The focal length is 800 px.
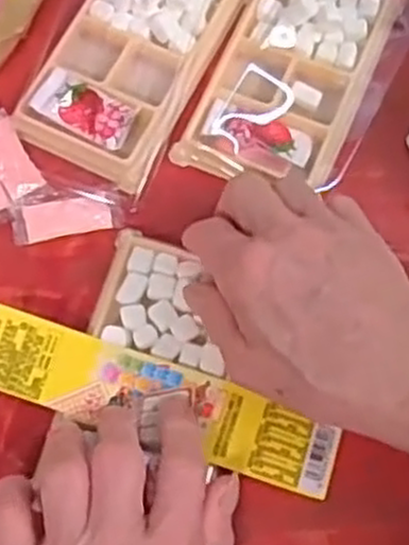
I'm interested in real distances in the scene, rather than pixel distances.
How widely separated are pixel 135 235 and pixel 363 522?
171 millimetres

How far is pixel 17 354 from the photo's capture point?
36.8 cm

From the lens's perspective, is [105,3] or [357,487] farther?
[105,3]

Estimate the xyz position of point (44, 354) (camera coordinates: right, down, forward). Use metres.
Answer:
(-0.075, 0.038, 0.370)

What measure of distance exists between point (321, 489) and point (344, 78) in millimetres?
209

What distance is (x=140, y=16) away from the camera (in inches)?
16.95

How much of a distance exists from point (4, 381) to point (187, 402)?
3.33 inches

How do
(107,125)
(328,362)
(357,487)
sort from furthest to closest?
1. (107,125)
2. (357,487)
3. (328,362)

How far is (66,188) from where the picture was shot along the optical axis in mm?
409

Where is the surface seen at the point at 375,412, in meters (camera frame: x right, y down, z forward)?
(0.063, 0.052, 0.295)

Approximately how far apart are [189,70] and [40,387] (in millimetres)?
183

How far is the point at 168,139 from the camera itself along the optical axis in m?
0.416

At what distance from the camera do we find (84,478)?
31.3cm

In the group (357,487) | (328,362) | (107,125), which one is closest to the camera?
(328,362)

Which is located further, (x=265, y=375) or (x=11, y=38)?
(x=11, y=38)

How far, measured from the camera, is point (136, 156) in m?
0.407

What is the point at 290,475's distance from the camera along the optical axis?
0.354 metres

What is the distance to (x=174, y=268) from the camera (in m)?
0.386

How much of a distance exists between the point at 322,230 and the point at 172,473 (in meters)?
0.117

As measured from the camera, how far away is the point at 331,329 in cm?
30.5

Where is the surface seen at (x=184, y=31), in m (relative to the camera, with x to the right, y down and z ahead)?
(-0.011, -0.130, 0.429)

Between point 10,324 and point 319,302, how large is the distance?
148 mm
